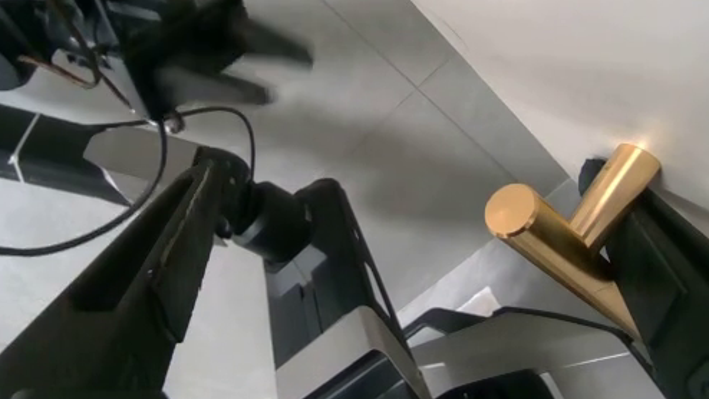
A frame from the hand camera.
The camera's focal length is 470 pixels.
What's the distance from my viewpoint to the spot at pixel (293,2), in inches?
22.0 inches
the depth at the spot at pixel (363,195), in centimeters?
79.3 centimeters
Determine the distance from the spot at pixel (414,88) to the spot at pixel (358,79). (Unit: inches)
3.3 inches
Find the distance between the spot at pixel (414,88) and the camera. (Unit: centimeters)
66.5 centimeters
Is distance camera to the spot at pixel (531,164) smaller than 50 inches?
yes
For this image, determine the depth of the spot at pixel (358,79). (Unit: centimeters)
64.4 centimeters
